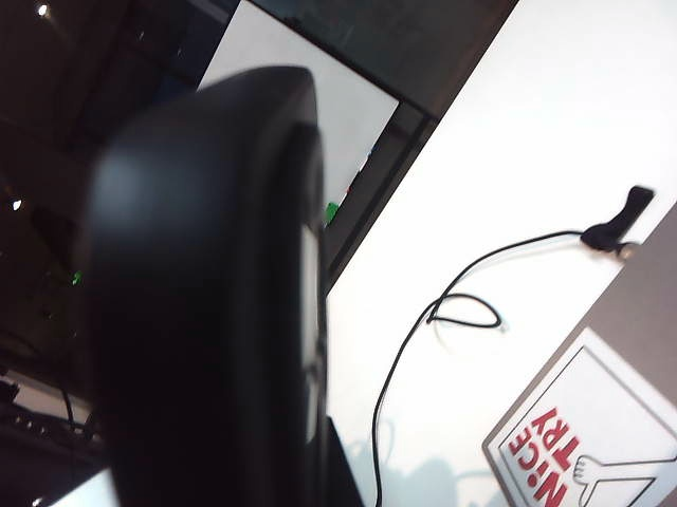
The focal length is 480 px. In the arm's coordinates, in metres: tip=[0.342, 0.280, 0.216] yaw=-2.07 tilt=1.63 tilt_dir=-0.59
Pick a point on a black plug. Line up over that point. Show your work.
Black plug: at (624, 217)
Spot straight below the gripper: below the image
Offset right in the image: about 0.077 m
Offset up in the image: about 0.213 m
Image right, in the arm's axes = (cos(yaw), sin(yaw)) = (cos(-2.07), sin(-2.07)) = (-0.479, -0.878)
Image up, in the arm's axes = (-sin(yaw), cos(yaw)) = (0.878, -0.479)
Move = offset right * image right + offset up * image up = 0.077 * (-0.479, -0.878) + 0.213 * (0.878, -0.479) = (0.150, -0.170) m
New position = tip + move = (0.342, 0.280) + (0.150, -0.170) = (0.492, 0.110) m
Distance to move = sqrt(0.150^2 + (-0.170)^2) = 0.227 m
Already lined up (within 0.02 m)? 0.227 >= 0.02, so no
